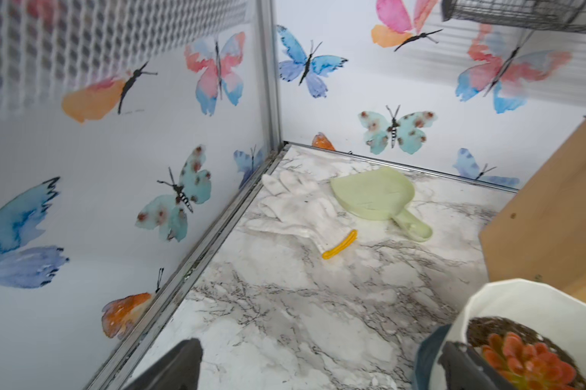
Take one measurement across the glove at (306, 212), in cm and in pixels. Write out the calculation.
Real size ~ 16.6 cm
Edges: (265, 196), (356, 233)
Apparent size = sqrt((356 - 265)**2 + (233 - 196)**2) = 98 px
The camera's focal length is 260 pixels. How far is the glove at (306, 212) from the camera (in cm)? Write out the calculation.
Distance = focal length * real size / apparent size = 260 * 16.6 / 98 = 44.0 cm
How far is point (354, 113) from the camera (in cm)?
54.2
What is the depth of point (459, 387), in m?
0.08
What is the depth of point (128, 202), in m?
0.31
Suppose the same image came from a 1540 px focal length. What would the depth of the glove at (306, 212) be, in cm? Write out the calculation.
Distance = focal length * real size / apparent size = 1540 * 16.6 / 98 = 260.9 cm
